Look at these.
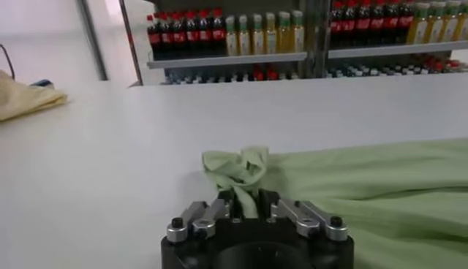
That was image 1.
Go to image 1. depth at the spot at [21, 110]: 45.9 centimeters
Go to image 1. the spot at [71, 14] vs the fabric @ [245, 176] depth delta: 158.2 centimeters
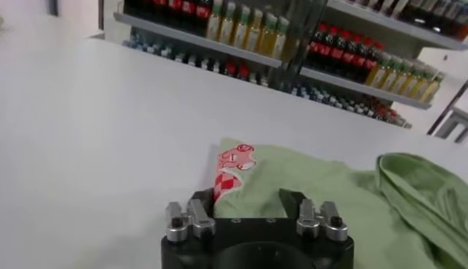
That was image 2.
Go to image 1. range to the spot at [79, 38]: 192.5 centimeters
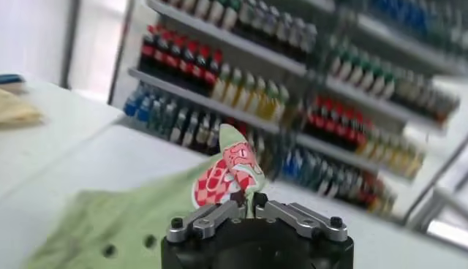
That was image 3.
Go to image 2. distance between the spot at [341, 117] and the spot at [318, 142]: 17.8 centimeters
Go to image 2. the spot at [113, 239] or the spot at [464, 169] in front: the spot at [113, 239]
